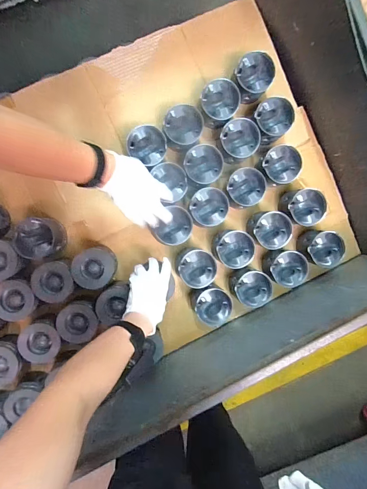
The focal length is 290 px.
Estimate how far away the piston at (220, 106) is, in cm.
67.2
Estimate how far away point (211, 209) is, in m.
0.67
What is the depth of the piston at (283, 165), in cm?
70.1
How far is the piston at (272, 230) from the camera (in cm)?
72.1
